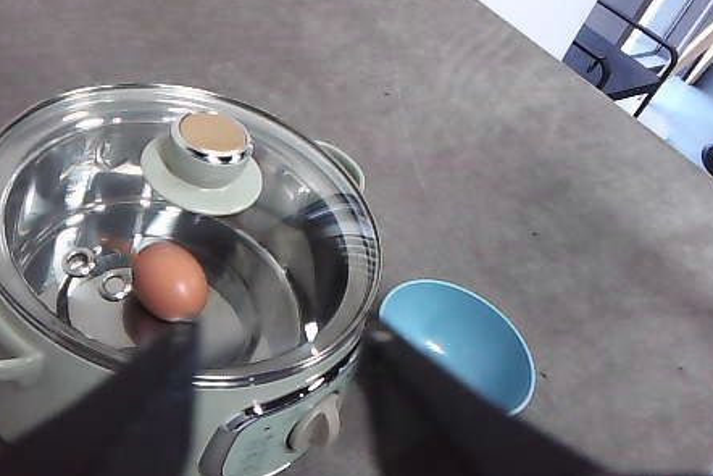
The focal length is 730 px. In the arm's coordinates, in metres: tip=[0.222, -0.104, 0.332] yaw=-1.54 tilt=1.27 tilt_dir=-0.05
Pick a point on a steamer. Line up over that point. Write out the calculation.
Steamer: at (13, 367)
Where the gripper would land: below the picture
Gap right in the picture ≈ -0.077 m
Gap up in the picture ≈ 0.132 m
Picture right, in the arm's axes = (cos(yaw), sin(yaw)) = (cos(-1.54), sin(-1.54)) = (0.031, -1.000)
Picture up, in the arm's axes = (-sin(yaw), cos(yaw)) = (1.000, 0.031)
Move = gap right * picture right + gap up * picture up = -0.077 * (0.031, -1.000) + 0.132 * (1.000, 0.031) = (0.130, 0.081) m
Target = tip + move = (0.222, -0.104) + (0.130, 0.081) = (0.352, -0.023) m
Distance to move = sqrt(0.130^2 + 0.081^2) = 0.153 m
Already lined up (within 0.02 m)? 0.153 >= 0.02, so no
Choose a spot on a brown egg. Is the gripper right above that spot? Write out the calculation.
Brown egg: at (170, 279)
Where the gripper would land: below the picture
Gap right in the picture ≈ -0.010 m
Gap up in the picture ≈ 0.237 m
Picture right, in the arm's axes = (cos(yaw), sin(yaw)) = (cos(-1.54), sin(-1.54)) = (0.031, -1.000)
Picture up, in the arm's axes = (-sin(yaw), cos(yaw)) = (1.000, 0.031)
Move = gap right * picture right + gap up * picture up = -0.010 * (0.031, -1.000) + 0.237 * (1.000, 0.031) = (0.237, 0.017) m
Target = tip + move = (0.222, -0.104) + (0.237, 0.017) = (0.459, -0.087) m
Distance to move = sqrt(0.237^2 + 0.017^2) = 0.238 m
Lined up (within 0.02 m)? 0.238 >= 0.02, so no
